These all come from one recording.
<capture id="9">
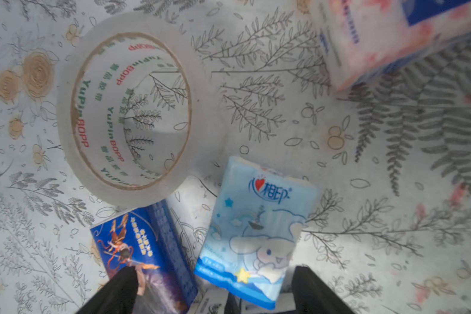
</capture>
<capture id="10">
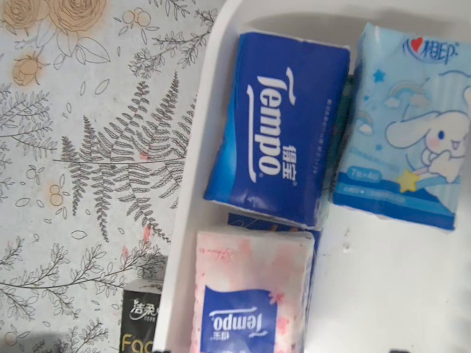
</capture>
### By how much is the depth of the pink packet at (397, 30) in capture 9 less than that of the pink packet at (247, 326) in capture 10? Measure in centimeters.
4.3 centimetres

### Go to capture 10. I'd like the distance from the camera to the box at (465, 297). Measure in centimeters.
18.2 centimetres

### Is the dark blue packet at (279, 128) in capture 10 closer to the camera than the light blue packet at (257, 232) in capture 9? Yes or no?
no

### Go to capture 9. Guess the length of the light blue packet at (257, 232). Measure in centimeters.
7.1 centimetres

